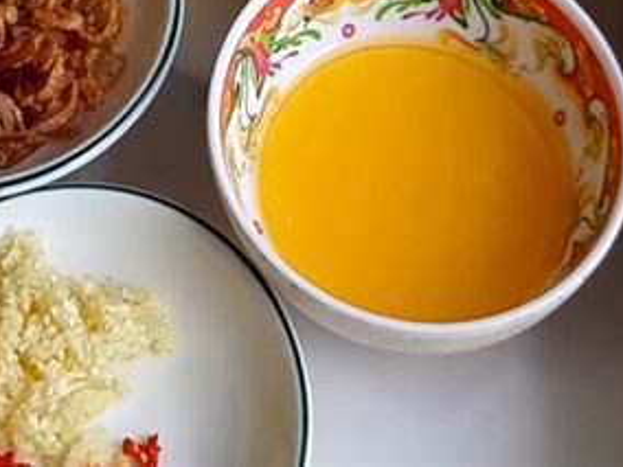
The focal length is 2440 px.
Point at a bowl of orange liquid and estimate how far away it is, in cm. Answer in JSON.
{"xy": [420, 139], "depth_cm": 58.8}
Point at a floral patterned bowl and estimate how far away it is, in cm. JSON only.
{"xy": [424, 12], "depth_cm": 61.0}
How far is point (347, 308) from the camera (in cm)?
54.4
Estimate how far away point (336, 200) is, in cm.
57.7
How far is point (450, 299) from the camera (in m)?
0.563
